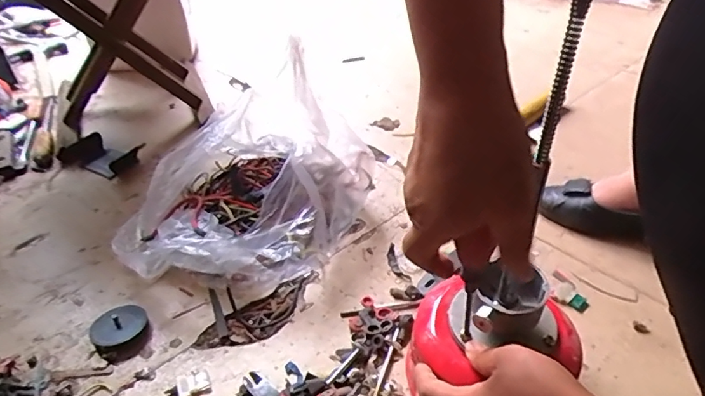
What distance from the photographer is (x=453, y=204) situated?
0.28m

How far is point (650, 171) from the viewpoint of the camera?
0.514ft

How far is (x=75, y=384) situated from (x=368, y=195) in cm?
41.4

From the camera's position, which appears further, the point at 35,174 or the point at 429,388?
the point at 35,174

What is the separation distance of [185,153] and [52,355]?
26.7cm

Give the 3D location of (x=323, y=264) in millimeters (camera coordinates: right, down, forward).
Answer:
(-35, 81, 607)

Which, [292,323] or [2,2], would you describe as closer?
[292,323]

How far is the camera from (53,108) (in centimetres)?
95.4

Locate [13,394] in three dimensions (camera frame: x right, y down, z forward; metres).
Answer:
(-0.321, 0.186, 0.475)

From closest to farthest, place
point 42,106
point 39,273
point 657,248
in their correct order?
point 657,248
point 39,273
point 42,106

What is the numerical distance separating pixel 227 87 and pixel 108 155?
37.7cm

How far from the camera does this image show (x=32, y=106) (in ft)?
3.18

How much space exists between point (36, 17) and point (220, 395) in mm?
1317

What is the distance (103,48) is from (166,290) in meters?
0.49

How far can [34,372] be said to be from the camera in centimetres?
50.0

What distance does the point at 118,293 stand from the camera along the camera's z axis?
0.59 m

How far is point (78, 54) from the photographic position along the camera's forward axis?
1272 mm

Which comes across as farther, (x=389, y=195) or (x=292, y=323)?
(x=389, y=195)

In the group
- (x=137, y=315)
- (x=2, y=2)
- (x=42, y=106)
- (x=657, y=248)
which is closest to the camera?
(x=657, y=248)

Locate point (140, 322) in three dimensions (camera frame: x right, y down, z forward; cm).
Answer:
(-22.3, 13.1, 52.8)

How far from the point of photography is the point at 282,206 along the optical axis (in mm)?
553

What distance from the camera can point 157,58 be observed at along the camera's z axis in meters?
0.97

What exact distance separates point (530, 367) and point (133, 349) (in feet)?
1.29
